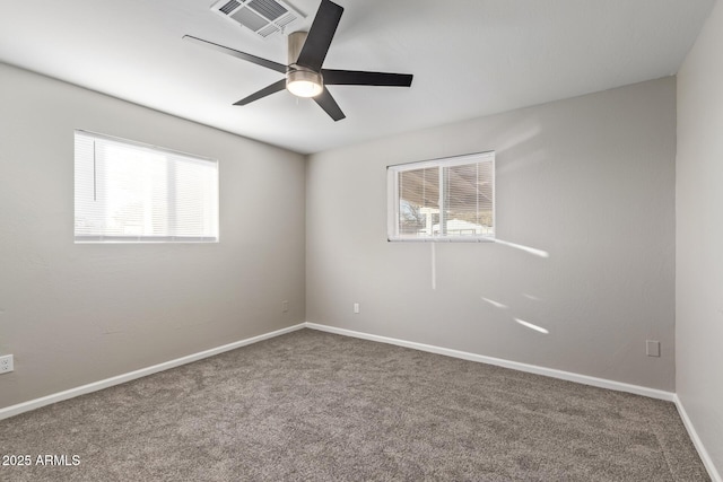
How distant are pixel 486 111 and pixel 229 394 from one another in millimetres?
3288

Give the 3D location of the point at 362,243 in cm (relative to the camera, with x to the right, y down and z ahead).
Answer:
(1, 3, 430)

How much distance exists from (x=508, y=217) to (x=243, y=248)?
9.31 ft

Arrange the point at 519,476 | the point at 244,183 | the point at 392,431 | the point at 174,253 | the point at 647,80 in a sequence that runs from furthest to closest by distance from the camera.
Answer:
1. the point at 244,183
2. the point at 174,253
3. the point at 647,80
4. the point at 392,431
5. the point at 519,476

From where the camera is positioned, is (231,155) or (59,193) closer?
(59,193)

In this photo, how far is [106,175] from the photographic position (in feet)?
9.73

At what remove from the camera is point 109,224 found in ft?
9.71

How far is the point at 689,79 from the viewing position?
7.36 feet

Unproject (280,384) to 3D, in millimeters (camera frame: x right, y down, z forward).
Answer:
(-670, 1189, 2920)

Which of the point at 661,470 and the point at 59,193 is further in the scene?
the point at 59,193

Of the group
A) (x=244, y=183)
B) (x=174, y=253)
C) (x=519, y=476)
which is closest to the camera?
(x=519, y=476)

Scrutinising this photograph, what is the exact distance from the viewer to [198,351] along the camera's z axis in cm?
357

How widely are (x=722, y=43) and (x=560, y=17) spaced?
74 centimetres

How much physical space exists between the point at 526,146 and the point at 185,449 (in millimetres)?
3436

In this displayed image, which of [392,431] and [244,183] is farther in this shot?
[244,183]

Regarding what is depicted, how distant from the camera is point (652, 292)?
2648 mm

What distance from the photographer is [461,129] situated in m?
3.56

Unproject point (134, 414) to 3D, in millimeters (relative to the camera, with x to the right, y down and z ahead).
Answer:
(-1547, 1188, 2406)

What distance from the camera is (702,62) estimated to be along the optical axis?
2018mm

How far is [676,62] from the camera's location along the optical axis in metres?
2.38

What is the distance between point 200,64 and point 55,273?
1.88 metres

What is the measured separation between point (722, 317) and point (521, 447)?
1193 mm

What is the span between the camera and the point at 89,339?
9.16 feet
